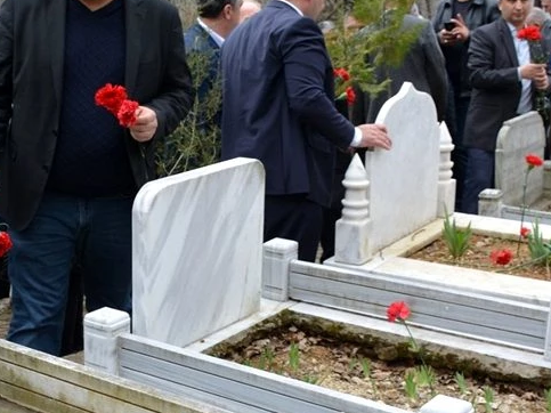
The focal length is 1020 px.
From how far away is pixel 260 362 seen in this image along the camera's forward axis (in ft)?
14.2

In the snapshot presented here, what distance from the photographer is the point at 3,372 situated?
353cm

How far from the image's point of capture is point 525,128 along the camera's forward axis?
7.73 meters

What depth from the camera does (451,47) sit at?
8.17 m

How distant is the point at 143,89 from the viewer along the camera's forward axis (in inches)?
162

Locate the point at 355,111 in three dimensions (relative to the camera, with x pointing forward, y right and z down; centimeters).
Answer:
(731, 54, -66)

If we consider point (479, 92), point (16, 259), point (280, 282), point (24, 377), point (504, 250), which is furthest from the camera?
point (479, 92)

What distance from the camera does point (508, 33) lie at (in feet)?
25.1

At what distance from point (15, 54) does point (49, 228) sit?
71 cm

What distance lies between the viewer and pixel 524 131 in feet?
25.3

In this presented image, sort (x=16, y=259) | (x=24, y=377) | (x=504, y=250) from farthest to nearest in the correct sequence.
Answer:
(x=504, y=250) > (x=16, y=259) > (x=24, y=377)

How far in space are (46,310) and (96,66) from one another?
102 cm

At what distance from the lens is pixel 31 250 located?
410cm

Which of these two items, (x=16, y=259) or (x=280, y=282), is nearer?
(x=16, y=259)

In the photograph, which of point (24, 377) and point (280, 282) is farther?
point (280, 282)

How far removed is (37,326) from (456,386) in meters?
1.73

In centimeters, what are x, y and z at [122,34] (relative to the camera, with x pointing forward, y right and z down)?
(412, -62, -69)

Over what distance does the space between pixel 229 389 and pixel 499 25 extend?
475 cm

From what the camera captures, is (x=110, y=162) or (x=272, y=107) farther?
(x=272, y=107)

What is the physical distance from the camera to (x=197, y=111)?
6045 millimetres

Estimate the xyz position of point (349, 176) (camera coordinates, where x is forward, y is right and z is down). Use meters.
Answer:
(5.55, 0.39, -0.16)

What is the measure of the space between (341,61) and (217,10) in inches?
50.0

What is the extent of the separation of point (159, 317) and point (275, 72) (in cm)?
159
